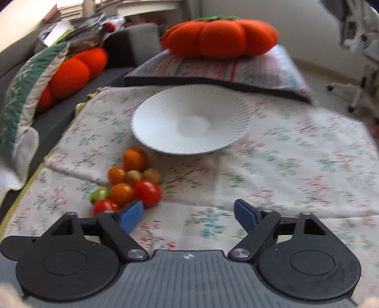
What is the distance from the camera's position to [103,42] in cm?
54.4

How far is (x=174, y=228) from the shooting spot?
20.9cm

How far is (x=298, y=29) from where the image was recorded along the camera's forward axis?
1166mm

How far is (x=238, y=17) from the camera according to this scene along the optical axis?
4.445ft

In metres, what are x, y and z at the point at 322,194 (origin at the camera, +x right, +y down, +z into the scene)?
(0.203, 0.051, 0.206)

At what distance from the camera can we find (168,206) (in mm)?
230

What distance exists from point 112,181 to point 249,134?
250 millimetres

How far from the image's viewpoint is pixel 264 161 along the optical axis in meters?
0.265

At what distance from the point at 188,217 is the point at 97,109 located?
38.2cm

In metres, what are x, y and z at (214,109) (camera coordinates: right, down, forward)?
(0.053, -0.104, 0.342)

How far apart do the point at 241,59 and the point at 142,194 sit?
0.440m

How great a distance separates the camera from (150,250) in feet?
0.625

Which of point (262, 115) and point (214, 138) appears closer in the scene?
point (214, 138)

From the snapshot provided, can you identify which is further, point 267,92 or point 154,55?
point 154,55

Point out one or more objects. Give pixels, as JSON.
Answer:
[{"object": "office chair", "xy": [355, 35]}]

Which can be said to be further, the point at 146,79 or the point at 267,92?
the point at 146,79

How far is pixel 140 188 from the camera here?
0.223 m

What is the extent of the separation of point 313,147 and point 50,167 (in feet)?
1.790
